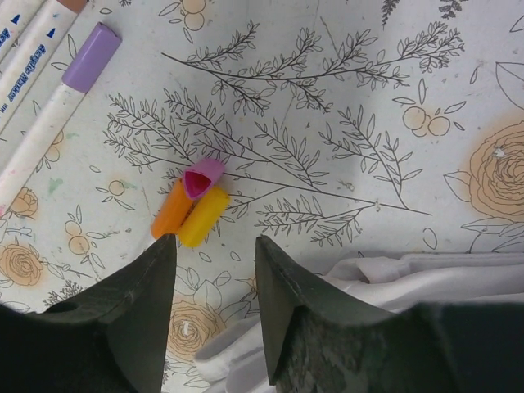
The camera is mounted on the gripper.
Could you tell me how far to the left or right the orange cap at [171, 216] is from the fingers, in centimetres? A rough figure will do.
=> left 2
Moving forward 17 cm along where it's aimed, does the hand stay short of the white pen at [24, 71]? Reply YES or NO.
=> NO
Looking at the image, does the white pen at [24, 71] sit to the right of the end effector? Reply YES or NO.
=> NO
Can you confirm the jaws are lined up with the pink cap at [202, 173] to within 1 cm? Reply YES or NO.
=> NO
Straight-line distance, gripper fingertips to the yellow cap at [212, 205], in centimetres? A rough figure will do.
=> 2
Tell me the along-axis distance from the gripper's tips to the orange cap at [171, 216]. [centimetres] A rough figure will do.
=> 2
